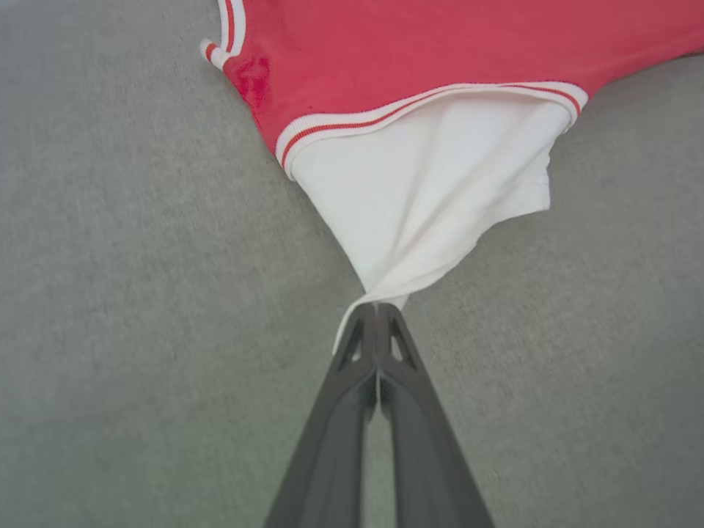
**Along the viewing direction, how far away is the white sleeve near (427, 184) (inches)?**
6.3 inches

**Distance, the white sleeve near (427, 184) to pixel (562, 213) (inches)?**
3.1 inches

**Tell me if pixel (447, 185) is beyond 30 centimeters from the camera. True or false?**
false

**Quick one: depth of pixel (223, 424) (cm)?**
16.4 centimeters

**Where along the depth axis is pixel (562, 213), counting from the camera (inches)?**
7.0 inches

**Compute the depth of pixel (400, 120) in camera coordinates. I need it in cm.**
17.9 centimeters

